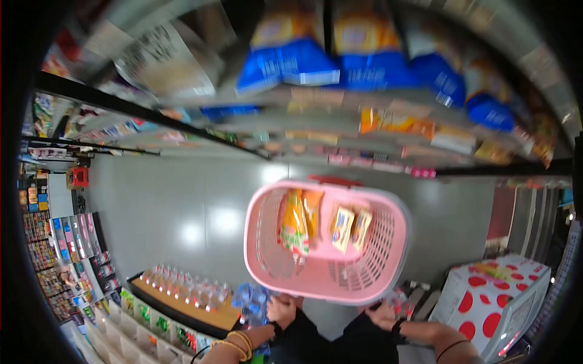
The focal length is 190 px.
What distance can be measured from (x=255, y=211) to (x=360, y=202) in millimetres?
369

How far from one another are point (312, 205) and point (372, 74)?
51.7 centimetres

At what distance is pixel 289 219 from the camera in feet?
2.04

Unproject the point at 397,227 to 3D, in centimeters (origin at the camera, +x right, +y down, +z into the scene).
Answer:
(24.1, 12.6, 42.2)

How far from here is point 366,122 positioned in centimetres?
35.1

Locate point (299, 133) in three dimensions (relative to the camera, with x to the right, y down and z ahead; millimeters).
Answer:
(-11, -127, 522)

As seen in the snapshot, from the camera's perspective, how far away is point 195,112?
38.4 cm

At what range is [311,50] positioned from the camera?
14.7cm

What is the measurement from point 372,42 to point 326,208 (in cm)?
56.2

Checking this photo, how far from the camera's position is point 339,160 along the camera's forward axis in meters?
0.91

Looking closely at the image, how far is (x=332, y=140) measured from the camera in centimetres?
54.6

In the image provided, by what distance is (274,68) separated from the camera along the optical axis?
0.17 m

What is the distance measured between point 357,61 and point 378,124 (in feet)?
0.68

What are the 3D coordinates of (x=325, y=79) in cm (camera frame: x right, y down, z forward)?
(2.2, -9.5, 16.0)

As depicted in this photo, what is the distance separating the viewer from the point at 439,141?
33.8 centimetres

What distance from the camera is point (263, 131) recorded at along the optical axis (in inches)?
20.10
